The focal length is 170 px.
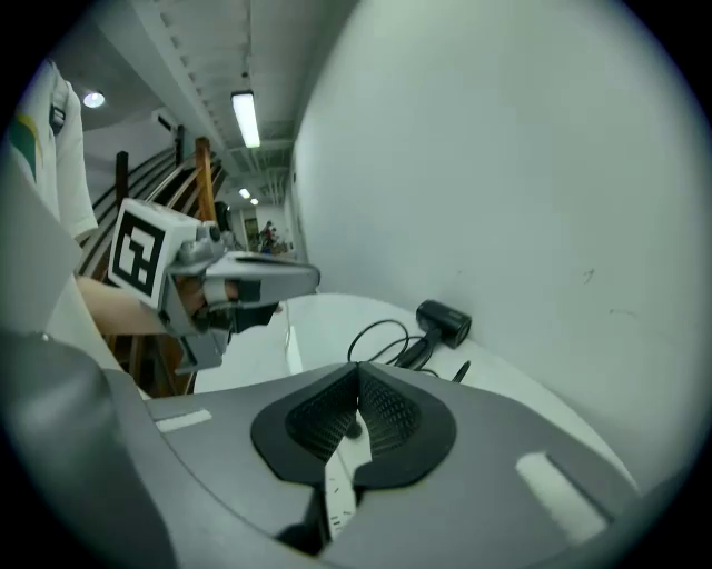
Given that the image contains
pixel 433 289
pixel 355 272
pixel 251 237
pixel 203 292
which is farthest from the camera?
pixel 251 237

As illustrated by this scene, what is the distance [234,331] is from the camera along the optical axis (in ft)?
0.528

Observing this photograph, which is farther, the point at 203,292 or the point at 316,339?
the point at 316,339

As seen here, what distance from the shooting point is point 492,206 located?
0.244 metres

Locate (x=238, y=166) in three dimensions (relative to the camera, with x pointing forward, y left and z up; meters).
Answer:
(2.545, 2.397, 2.307)

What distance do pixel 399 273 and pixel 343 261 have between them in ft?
1.940

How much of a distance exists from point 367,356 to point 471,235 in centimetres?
33.2

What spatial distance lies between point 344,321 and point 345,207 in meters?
0.666

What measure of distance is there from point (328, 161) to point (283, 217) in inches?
156.26

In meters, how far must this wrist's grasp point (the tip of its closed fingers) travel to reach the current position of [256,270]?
0.099

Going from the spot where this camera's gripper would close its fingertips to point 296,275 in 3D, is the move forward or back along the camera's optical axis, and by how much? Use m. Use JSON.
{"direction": "forward", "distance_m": 0.034}

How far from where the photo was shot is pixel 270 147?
2.323 m

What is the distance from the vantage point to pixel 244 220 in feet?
12.560

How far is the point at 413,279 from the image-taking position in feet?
1.649

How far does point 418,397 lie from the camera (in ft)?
0.211

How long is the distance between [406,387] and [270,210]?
5.142 metres

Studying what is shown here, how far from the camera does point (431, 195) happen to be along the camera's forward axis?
36.7 centimetres

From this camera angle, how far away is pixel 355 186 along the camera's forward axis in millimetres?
713

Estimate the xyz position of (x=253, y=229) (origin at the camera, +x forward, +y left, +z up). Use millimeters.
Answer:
(3975, 2826, 1389)

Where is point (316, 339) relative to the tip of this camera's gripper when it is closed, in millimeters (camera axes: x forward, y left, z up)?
(285, 95, -90)

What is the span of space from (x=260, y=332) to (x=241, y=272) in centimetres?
37.6

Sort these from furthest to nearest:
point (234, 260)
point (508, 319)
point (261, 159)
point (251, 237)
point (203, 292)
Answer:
point (251, 237)
point (261, 159)
point (508, 319)
point (234, 260)
point (203, 292)

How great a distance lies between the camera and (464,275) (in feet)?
1.103

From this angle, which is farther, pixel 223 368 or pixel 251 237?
pixel 251 237

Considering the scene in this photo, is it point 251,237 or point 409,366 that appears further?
point 251,237

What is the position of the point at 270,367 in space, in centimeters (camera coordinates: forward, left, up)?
(30.7, 18.4, -18.2)

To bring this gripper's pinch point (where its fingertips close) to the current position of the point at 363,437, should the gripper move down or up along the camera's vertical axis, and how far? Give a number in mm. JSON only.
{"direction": "down", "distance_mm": 169}
